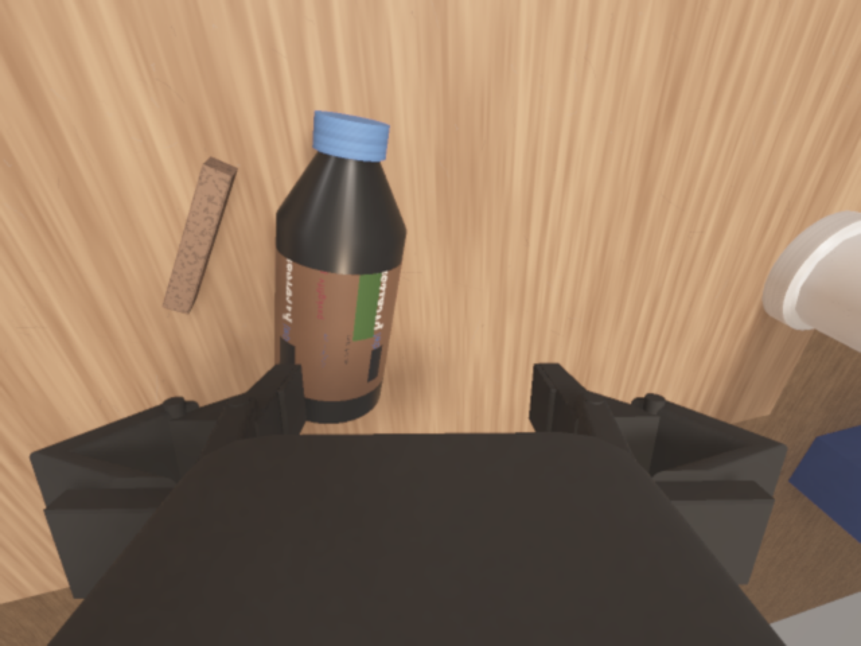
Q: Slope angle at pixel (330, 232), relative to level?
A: ~33 degrees
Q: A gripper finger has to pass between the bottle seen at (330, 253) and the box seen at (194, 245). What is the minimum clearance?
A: ~2.1 cm
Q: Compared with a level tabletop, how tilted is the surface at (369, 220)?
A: ~35 degrees
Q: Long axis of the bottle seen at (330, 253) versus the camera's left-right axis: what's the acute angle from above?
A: ~79 degrees
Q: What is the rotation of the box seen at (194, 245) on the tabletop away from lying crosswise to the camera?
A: ~61 degrees
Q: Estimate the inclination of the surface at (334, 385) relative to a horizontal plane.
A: ~1 degree
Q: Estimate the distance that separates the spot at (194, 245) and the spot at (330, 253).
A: ~6.9 cm
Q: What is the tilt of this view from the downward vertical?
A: ~34 degrees
